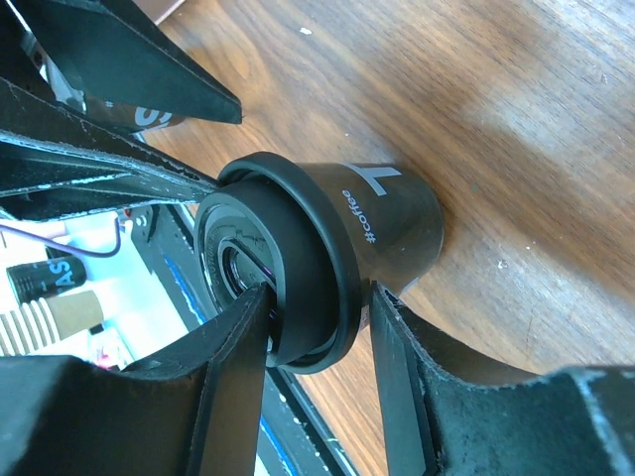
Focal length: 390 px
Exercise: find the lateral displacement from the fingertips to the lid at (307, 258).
0.5 centimetres left
